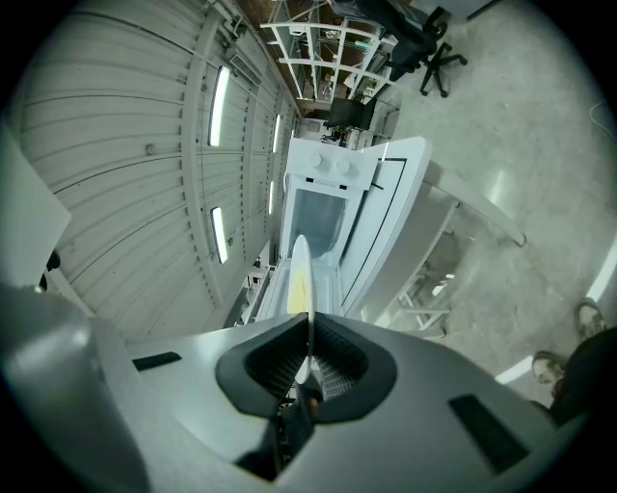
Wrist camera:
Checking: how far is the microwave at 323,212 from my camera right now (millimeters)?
729mm
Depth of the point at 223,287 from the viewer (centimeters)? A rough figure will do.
336cm
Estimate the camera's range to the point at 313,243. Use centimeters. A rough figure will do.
74cm
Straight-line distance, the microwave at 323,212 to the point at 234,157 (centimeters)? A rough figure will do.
332cm
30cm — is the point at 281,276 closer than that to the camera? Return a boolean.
False
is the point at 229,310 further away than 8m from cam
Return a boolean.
False
